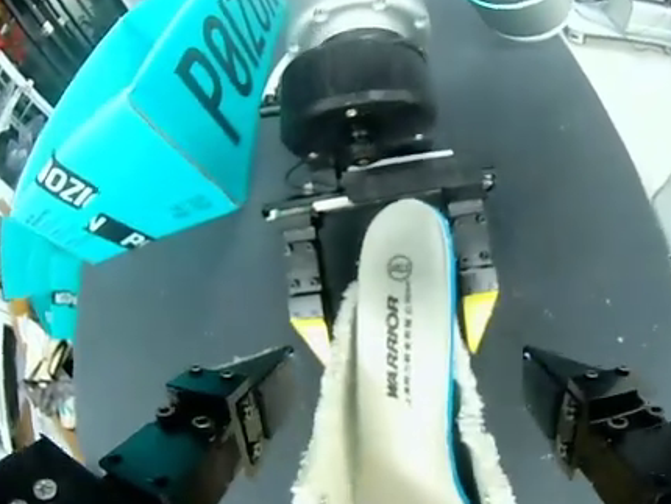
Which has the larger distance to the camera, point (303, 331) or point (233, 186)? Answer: My answer is point (233, 186).
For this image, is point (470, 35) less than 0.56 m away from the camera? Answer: Yes
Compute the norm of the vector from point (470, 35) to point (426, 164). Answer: roughly 0.245 m
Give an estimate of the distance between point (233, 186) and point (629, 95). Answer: Around 1.583 m.
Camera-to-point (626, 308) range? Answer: Roughly 0.156 m.
